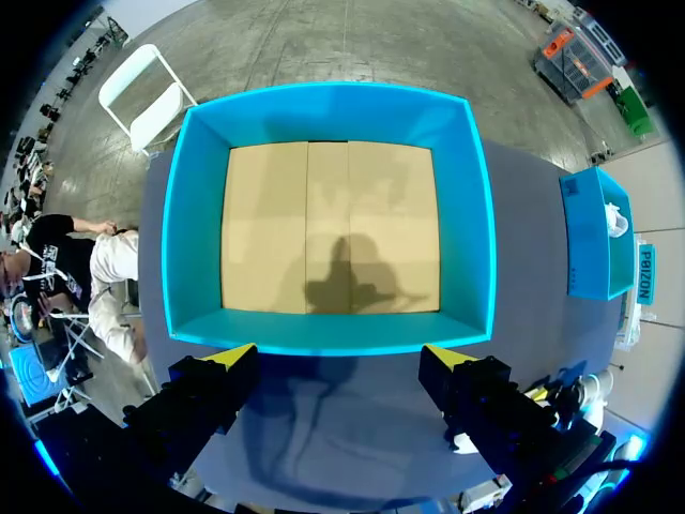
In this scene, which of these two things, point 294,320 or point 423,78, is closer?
point 294,320

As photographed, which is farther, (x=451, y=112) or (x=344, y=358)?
(x=344, y=358)

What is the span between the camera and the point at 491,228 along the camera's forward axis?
206mm

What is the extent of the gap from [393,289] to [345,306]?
0.257 feet

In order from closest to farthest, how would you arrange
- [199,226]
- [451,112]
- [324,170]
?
[451,112], [199,226], [324,170]

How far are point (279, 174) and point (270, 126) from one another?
3.18 inches

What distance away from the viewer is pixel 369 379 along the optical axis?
1.126ft

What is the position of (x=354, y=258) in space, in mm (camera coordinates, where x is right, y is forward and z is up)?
(21, 339, 6)

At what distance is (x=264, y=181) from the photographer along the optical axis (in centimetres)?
33.7

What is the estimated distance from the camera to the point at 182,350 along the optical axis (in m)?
0.339

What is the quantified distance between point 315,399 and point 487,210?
386mm

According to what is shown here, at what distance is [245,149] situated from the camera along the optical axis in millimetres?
336

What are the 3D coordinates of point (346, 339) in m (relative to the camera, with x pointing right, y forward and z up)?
(0.006, 0.229, -0.082)

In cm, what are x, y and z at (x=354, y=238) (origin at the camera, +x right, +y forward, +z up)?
(2.1, 34.0, 3.6)

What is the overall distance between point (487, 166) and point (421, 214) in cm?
19.2

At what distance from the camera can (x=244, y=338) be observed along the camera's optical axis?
21.6cm

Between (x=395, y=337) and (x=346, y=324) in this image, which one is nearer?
(x=395, y=337)

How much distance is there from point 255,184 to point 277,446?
0.507 meters

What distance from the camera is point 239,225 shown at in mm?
337

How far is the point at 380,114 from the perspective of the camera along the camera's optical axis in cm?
25.8

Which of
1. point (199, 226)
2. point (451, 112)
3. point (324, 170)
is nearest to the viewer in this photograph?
point (451, 112)

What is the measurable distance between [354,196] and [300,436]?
0.453m

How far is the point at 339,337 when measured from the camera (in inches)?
9.24
